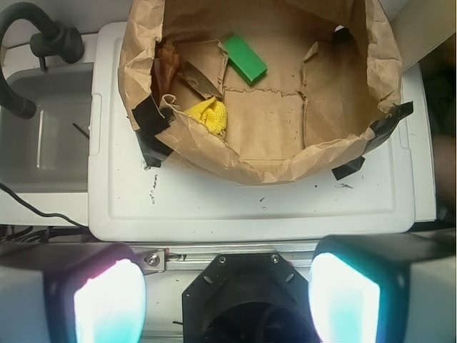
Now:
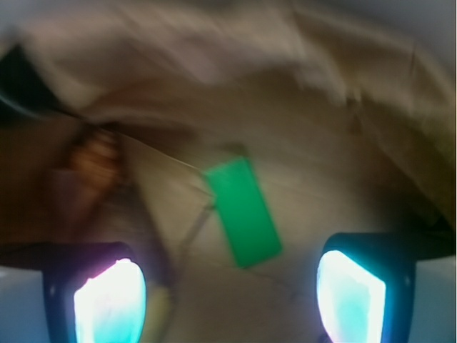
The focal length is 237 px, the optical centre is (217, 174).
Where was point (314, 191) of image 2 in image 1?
[268, 43]
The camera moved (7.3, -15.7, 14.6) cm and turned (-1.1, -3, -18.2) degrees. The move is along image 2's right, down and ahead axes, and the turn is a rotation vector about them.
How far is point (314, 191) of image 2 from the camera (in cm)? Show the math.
In image 1: (268, 43)
Lens distortion: small
Without the rotation = (268, 43) rotated by (1.1, 3, 18.2) degrees = (322, 60)
Shift in y = 60 - 191 = -131 px
Pixels from centre = 60 - 174 = -114 px
Depth = (focal length * move down - pixels from centre * move ahead) / shift = (237 * (-15.7) - (-114) * 14.6) / (-131) = (-3720.9 - (-1664.4)) / (-131) = -2056.5 / (-131) = 15.7 cm
